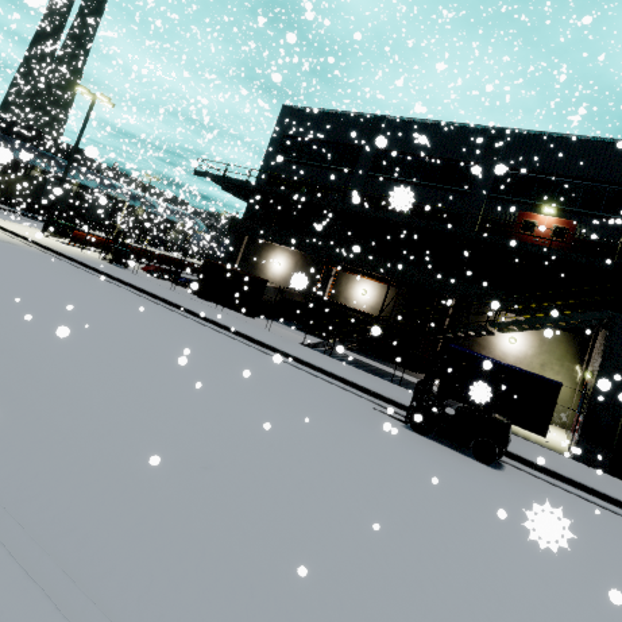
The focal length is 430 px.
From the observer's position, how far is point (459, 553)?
20.5ft

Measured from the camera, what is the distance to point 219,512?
5.48m

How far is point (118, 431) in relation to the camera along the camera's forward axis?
6.71 metres

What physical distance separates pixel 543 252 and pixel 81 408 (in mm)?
19281

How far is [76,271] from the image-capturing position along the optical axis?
2055cm

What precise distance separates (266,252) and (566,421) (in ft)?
69.3

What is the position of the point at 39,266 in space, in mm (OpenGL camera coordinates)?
(-11085, 1977, -18739)

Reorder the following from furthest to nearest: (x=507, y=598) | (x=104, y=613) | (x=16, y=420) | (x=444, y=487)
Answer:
(x=444, y=487), (x=16, y=420), (x=507, y=598), (x=104, y=613)

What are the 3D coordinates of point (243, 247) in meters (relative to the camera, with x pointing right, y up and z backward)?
(-4.86, 4.88, -32.30)

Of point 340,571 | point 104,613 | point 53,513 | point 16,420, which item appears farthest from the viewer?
point 16,420

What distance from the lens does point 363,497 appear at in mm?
7043

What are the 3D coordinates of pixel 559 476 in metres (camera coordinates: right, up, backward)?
(6.57, -4.30, -11.37)

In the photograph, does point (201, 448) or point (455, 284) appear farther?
point (455, 284)

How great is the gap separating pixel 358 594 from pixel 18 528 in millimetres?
3246

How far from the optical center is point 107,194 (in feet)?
200

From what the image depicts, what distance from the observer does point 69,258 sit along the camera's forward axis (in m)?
23.1

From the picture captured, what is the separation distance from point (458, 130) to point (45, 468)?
87.1ft

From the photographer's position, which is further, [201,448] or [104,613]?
[201,448]

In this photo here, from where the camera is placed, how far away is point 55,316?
1183cm

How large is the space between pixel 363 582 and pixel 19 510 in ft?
11.5

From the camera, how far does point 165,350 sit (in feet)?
39.3

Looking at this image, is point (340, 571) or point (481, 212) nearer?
point (340, 571)

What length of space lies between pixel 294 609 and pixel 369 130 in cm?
2829
